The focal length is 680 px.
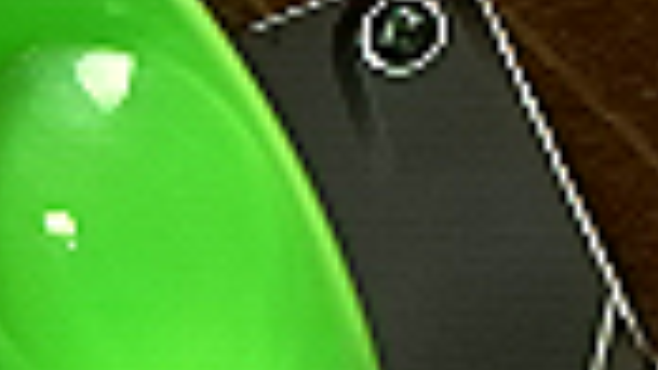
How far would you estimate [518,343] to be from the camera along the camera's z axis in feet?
1.436

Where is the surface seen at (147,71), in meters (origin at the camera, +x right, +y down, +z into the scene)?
(-0.041, -0.026, 0.151)

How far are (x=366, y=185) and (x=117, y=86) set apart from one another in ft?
1.125

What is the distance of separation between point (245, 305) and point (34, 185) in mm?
64

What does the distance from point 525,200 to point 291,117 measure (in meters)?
0.171

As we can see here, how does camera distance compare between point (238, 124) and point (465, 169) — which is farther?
point (465, 169)

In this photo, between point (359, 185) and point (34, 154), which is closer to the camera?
point (34, 154)

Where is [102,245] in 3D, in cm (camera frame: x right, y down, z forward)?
(-5.5, 1.5, 16.0)

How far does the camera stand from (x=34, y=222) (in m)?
0.165

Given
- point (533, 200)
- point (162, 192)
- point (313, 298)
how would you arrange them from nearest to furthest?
1. point (313, 298)
2. point (162, 192)
3. point (533, 200)

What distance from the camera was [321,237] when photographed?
0.325 feet

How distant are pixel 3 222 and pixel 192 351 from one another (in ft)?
0.201

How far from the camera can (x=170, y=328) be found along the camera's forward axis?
15.8 cm

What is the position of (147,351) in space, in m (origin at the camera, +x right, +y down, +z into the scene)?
(-0.044, 0.041, 0.161)

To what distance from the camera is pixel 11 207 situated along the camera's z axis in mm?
166

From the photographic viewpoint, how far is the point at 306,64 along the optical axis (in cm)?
51.3

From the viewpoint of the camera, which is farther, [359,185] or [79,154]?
[359,185]

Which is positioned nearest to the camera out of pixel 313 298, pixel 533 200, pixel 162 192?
pixel 313 298

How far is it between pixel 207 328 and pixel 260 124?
0.230ft

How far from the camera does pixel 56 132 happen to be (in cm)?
15.9

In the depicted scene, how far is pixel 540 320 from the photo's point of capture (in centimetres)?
43.8

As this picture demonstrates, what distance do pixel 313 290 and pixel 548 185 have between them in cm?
37.4

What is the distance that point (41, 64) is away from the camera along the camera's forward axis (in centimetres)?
15.7
